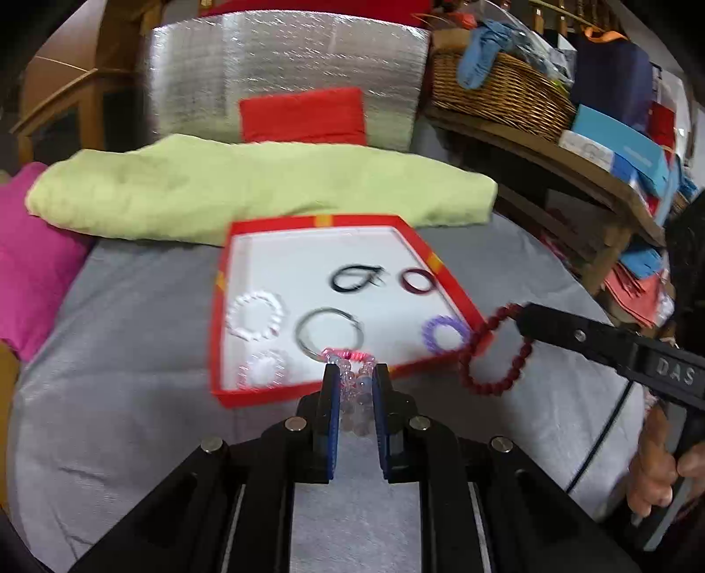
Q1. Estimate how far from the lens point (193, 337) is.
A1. 24.9 cm.

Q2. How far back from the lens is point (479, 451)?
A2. I'd say 6.9 cm.

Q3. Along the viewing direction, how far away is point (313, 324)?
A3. Roughly 27.5 cm.

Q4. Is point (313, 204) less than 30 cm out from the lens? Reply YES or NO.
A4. NO

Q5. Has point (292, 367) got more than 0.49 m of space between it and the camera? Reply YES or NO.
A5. NO

